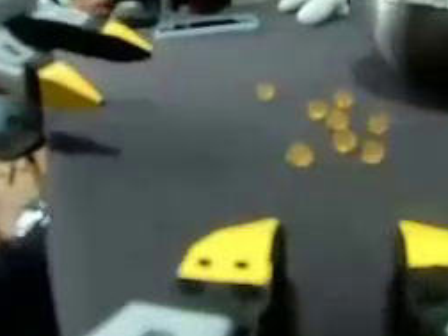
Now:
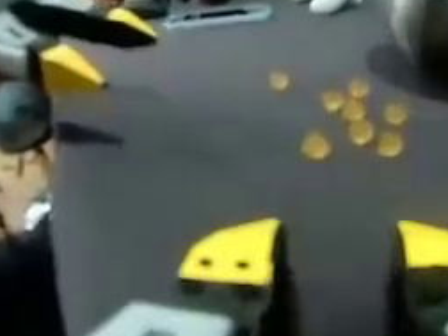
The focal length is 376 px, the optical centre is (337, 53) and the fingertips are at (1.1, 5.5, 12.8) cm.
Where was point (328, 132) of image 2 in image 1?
[312, 142]
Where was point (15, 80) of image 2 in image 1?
[9, 94]
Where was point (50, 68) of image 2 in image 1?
[48, 87]
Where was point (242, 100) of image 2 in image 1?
[230, 109]
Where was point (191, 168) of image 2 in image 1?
[182, 175]
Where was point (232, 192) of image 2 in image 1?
[221, 199]
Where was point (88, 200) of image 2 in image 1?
[81, 208]
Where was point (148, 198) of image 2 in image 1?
[141, 206]
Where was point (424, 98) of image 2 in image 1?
[408, 107]
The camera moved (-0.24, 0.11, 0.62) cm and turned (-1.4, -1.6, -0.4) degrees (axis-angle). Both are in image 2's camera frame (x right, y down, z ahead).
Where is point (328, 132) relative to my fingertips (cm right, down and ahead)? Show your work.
Match in image 1: (312, 142)
Lens distortion: small
With the camera's turn undone = (312, 142) rotated by (1.4, 1.6, 0.4) degrees = (322, 132)
Shift in x = 322 - 328 = -6 px, too small to triangulate
Estimated depth: about 25.0 cm
Right of the camera = (x - centre x) * depth / focal length = (328 - 337) * 25.0 / 376 = -0.6 cm
Down from the camera = (y - centre y) * depth / focal length = (132 - 53) * 25.0 / 376 = 5.3 cm
From the fingertips = (right, down, depth) - fingertips = (-0.6, 5.3, 25.0) - (1.1, 5.5, 12.8) = (-1.7, -0.2, 12.2) cm
Would closing now pinch that exact spot? no
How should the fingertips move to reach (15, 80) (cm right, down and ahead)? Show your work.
Match in image 1: (9, 94)
Lens distortion: too large to triangulate
Estimated depth: about 18.0 cm
Right of the camera: about -21.4 cm
Down from the camera: about 1.8 cm
From the fingertips = (right, down, depth) - fingertips = (-21.4, 1.8, 18.0) - (1.1, 5.5, 12.8) = (-22.5, -3.7, 5.2) cm
Would closing now pinch that exact spot? no
